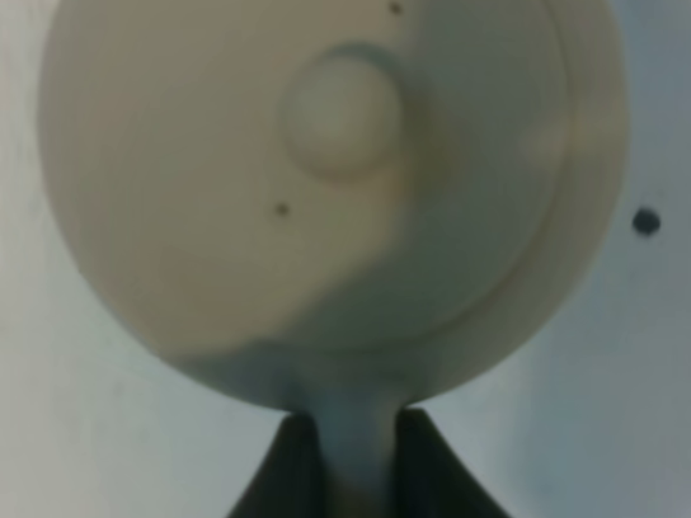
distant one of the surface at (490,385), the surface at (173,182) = surface at (490,385)
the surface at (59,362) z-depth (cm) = 20.7
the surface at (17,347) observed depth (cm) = 20.3
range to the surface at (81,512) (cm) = 22.0
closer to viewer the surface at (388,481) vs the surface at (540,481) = surface at (388,481)
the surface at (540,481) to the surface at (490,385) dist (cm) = 3.8
